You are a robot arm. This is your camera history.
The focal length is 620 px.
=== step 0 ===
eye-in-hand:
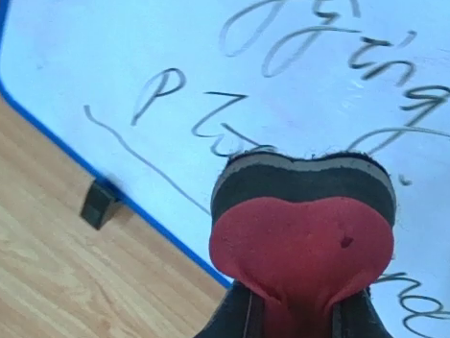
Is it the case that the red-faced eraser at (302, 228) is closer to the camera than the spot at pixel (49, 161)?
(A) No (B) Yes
(B)
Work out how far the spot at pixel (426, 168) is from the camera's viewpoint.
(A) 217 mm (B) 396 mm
(A)
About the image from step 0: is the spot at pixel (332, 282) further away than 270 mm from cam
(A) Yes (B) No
(B)
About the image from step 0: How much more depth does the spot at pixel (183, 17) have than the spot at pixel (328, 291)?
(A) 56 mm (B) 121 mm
(B)
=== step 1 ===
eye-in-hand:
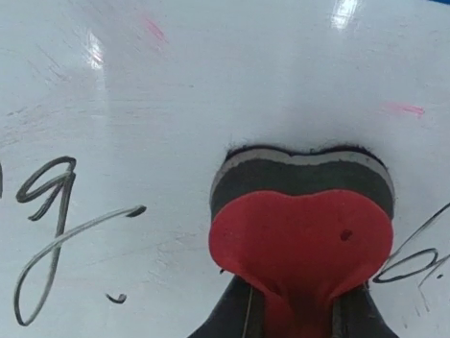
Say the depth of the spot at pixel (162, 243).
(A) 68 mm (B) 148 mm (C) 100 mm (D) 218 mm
(B)
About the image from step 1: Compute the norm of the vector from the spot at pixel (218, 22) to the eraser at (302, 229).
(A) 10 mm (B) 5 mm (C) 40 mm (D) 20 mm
(C)
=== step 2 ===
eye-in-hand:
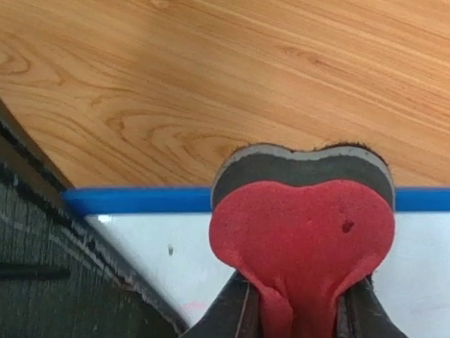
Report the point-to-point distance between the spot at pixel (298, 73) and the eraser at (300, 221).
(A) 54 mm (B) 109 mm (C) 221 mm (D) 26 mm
(C)
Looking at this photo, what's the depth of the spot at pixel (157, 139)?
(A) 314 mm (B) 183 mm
(A)
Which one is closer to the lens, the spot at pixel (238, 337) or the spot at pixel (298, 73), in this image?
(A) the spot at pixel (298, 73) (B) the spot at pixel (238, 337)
(B)
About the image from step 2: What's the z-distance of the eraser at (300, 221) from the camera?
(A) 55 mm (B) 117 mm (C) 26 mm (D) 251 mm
(B)
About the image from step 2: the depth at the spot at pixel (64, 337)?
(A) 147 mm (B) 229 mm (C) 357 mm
(A)
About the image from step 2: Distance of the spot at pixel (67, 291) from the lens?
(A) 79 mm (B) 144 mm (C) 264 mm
(B)
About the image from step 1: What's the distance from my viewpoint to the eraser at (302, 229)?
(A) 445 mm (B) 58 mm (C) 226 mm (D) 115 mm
(D)
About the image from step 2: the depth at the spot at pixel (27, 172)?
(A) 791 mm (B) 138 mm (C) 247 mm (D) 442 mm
(B)
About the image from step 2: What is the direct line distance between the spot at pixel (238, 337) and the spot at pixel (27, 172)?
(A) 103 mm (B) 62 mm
(B)
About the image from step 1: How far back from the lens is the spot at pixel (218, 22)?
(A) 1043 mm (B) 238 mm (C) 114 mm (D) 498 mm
(C)
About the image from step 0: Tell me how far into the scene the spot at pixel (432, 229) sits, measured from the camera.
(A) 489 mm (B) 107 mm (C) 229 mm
(C)
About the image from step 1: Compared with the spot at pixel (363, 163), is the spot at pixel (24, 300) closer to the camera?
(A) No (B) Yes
(A)
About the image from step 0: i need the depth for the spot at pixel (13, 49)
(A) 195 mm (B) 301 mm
(B)
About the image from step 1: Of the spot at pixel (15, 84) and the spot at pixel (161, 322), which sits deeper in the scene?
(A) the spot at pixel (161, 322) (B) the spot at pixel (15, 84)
(A)
